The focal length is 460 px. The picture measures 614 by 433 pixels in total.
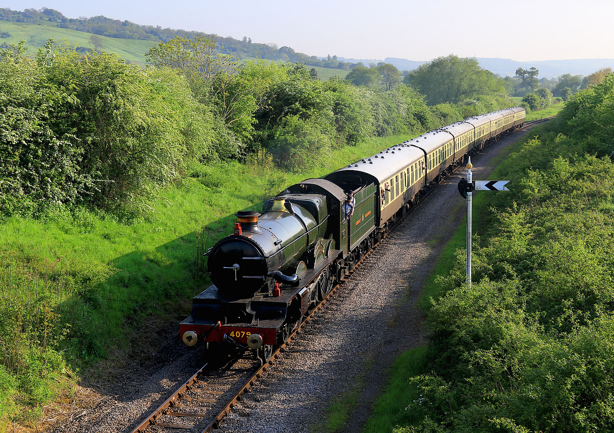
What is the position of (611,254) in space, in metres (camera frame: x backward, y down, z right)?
(-12.48, 1.02, 8.23)

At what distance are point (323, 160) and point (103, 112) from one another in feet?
63.2

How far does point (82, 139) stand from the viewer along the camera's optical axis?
53.9 feet

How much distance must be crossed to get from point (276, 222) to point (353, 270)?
22.7 feet

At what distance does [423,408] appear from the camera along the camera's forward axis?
874cm

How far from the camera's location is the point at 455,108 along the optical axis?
70.8 m

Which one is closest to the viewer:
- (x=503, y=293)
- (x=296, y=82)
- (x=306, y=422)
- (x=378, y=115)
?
(x=306, y=422)

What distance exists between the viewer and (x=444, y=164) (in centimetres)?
3369

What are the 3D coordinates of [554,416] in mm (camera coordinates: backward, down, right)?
(-6586, 2856, 3540)

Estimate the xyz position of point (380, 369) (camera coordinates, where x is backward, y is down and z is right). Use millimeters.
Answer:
(-11539, 3817, 1843)

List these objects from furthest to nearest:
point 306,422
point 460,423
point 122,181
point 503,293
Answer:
point 122,181 → point 503,293 → point 306,422 → point 460,423

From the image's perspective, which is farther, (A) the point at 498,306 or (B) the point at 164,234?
(B) the point at 164,234

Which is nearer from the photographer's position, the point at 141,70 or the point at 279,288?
the point at 279,288

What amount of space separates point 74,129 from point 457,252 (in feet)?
46.4

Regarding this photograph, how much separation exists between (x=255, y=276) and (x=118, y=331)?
4.49 meters

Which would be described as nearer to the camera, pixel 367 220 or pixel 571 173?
pixel 367 220

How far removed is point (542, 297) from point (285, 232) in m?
6.58

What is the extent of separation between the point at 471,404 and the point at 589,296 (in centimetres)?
484

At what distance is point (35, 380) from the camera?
973 cm

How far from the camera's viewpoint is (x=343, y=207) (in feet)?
51.1

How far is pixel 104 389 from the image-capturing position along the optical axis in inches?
418

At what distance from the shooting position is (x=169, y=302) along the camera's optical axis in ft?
48.4

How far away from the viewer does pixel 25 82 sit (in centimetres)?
1521
